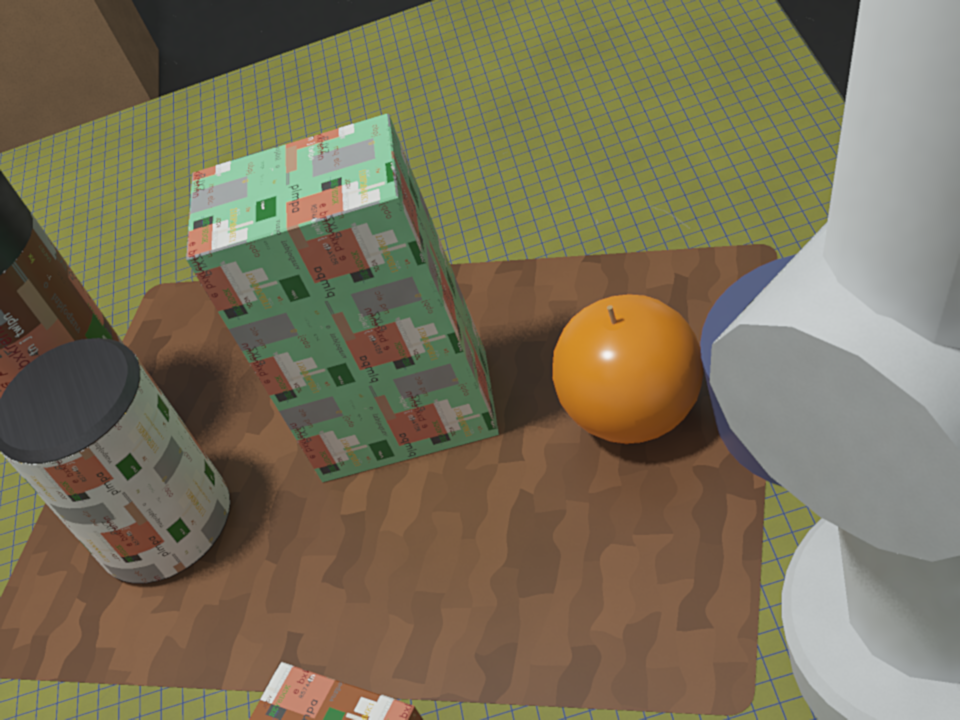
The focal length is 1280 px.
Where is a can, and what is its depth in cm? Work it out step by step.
Pixel: (113, 460)
Edges: (34, 359), (189, 565)
Size in the image = √((189 - 34)² + (565 - 359)²) = 258 px
Physical size ≈ 12.6 cm
Distance = focal length · physical size / size in the image = 1280 · 12.6 / 258 = 62.5 cm
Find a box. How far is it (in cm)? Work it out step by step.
Pixel: (342, 298)
Edges: (239, 346), (448, 262)
Size in the image = √((448 - 239)² + (346 - 262)²) = 225 px
Physical size ≈ 10.7 cm
Distance = focal length · physical size / size in the image = 1280 · 10.7 / 225 = 60.9 cm
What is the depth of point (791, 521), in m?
0.567
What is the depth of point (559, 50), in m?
0.853
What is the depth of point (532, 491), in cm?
61.7
